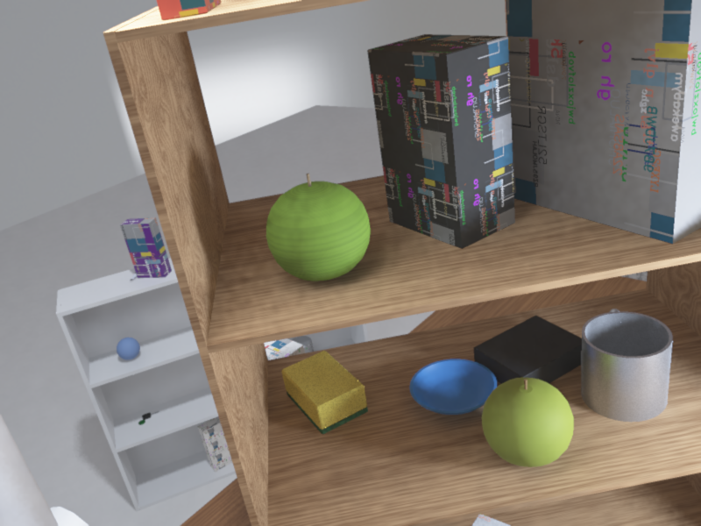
Depth of the bowl at pixel (x=452, y=386) from the viewer?
Answer:
72.5 cm.
Now find how far the bowl at pixel (x=452, y=386) is from point (x=196, y=241).
Answer:
35.6 cm.
is the mug at pixel (x=626, y=376) further away than 100 cm from cam
Return a boolean.
Answer:
False
i need the depth for the sponge at pixel (x=324, y=391)
Answer:
69.7 cm.
Depth reading at point (x=420, y=260)?
Answer:
53.9 cm.
how far apart the box at pixel (x=531, y=351) and the mug at pixel (x=626, y=376)
Answer:
11.9 cm.
Depth of the box at pixel (x=531, y=351) from the viewer?
Answer:
71.9 cm.
